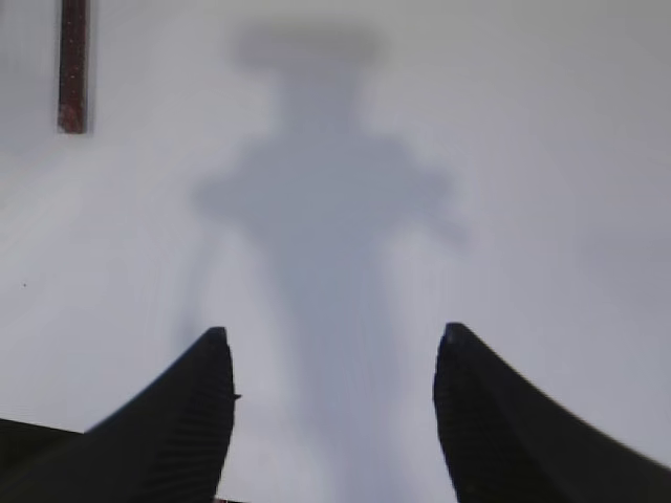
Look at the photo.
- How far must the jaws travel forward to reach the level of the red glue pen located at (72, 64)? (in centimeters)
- 24.2 cm
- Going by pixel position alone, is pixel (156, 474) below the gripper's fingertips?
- Yes
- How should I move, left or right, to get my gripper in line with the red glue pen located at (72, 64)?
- Left
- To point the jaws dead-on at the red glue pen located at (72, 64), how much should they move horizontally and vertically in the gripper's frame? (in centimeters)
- Left 15.7 cm; up 3.5 cm
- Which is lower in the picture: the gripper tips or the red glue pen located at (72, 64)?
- The gripper tips
